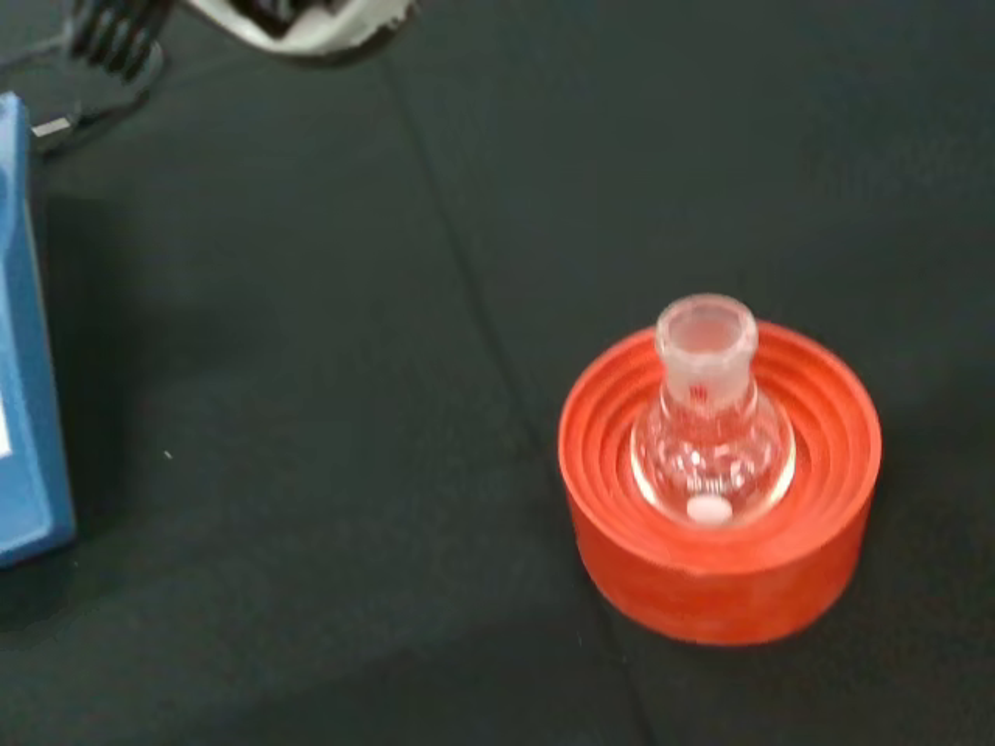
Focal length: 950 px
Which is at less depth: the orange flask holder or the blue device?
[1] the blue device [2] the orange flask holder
[2] the orange flask holder

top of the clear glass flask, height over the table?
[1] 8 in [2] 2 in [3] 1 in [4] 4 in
[4] 4 in

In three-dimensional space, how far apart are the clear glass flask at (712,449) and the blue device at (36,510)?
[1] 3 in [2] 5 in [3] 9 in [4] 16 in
[3] 9 in

